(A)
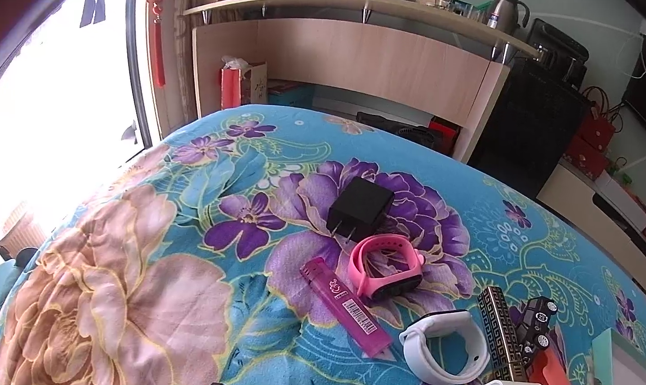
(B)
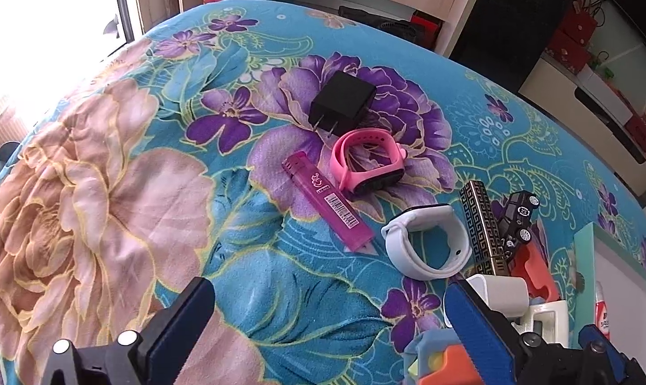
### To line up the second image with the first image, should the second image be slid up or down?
down

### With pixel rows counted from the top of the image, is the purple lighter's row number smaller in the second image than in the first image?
yes

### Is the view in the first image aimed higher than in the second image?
yes

